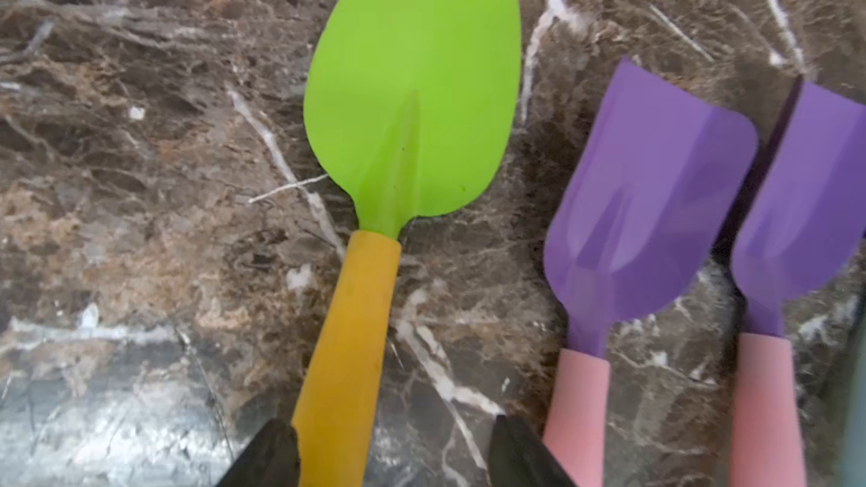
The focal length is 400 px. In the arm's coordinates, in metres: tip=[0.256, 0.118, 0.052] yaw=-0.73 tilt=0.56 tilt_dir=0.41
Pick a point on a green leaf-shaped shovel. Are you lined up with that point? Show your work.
Green leaf-shaped shovel: pixel (414, 75)
Where the gripper would land: (379, 403)
Offset right in the image ≈ 0.015 m
Offset up in the image ≈ 0.096 m
Image right, in the arm's axes = (cos(yaw), sin(yaw)) = (cos(-0.73), sin(-0.73)) = (0.745, -0.667)
Image up, in the arm's axes = (-sin(yaw), cos(yaw)) = (0.667, 0.745)
Move = offset right × image right + offset up × image up = 0.015 × (0.745, -0.667) + 0.096 × (0.667, 0.745) = (0.075, 0.062) m
New position = tip + move = (0.256, 0.118) + (0.075, 0.062) = (0.331, 0.180) m
Length of the move = √(0.075² + 0.062²) = 0.097 m
Lined up (within 0.02 m)? 0.097 ≥ 0.02, so no
